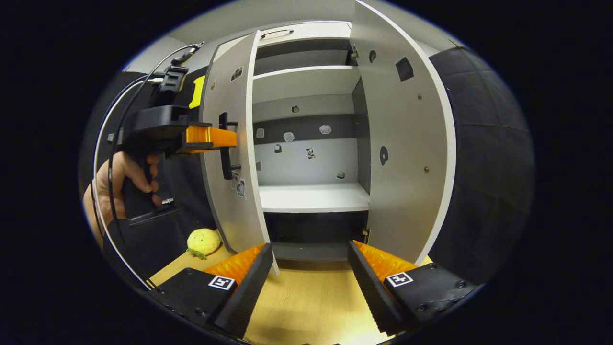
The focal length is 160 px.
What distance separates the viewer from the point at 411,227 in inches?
6.65

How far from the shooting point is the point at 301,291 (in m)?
0.378

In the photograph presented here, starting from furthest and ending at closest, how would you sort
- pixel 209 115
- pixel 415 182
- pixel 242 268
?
pixel 209 115
pixel 415 182
pixel 242 268

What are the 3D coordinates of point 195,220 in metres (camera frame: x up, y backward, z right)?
(-0.319, -0.743, -0.710)

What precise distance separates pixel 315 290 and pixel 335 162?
0.565 metres

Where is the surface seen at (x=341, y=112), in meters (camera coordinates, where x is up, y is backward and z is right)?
(0.300, -0.580, 0.143)

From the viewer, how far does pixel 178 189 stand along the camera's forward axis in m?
0.674

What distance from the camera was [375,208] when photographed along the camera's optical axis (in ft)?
1.105

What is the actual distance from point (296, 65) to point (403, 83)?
0.591 m

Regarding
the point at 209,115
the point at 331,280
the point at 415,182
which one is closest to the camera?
the point at 415,182

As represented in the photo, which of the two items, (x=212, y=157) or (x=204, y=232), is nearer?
(x=212, y=157)

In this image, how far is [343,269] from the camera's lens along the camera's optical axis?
0.472 m

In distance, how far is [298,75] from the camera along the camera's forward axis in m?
0.381

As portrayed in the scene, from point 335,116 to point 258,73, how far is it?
1.408ft

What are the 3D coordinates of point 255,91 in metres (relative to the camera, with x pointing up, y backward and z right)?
(0.358, -0.465, -0.192)

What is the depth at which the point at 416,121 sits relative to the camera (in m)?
0.143

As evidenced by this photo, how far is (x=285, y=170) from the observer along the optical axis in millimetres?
658

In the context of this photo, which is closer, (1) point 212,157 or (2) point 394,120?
(2) point 394,120

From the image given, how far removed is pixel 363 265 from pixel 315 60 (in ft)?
2.467

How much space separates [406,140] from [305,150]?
18.86 inches

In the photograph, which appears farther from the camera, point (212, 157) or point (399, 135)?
point (212, 157)

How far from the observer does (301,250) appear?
0.478m

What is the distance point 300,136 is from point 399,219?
20.44 inches
